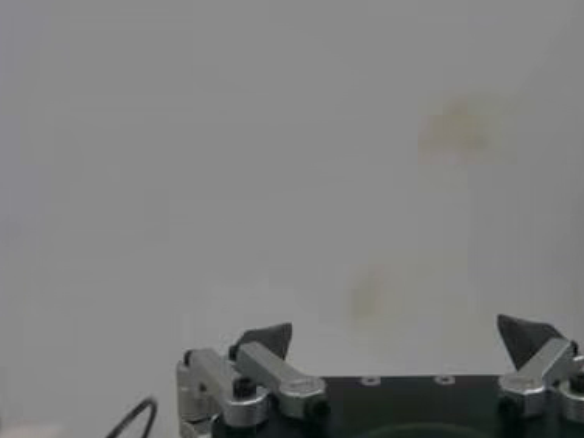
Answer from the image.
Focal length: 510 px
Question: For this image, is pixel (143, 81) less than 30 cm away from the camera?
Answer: no

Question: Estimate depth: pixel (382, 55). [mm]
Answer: 598

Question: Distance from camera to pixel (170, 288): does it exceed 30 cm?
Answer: yes

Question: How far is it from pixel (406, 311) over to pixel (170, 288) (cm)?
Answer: 28.8

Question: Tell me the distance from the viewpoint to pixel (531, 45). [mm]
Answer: 586

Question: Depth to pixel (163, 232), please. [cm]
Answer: 63.7

